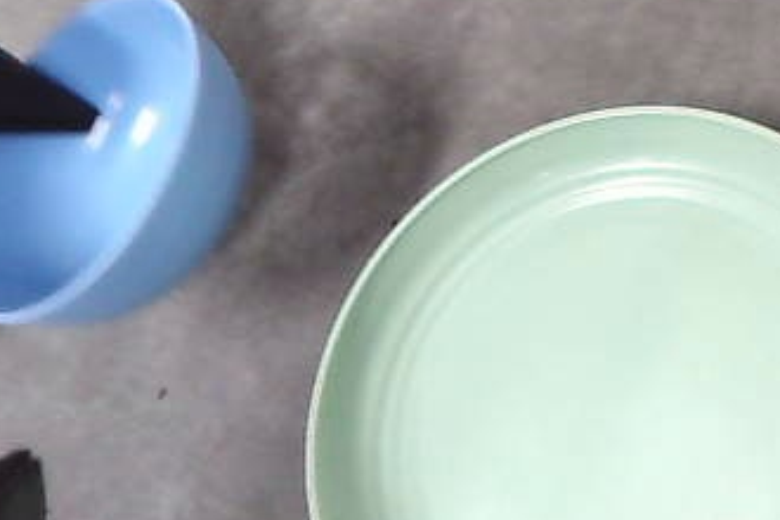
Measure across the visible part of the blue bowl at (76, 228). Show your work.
Physical size ≈ 13.0 cm
Edges: (4, 323), (204, 36)
Size in the image = √((204 − 4)² + (323 − 36)²) = 350 px
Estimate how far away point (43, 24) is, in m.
0.618
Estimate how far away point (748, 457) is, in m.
0.313
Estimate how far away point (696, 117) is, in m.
0.344
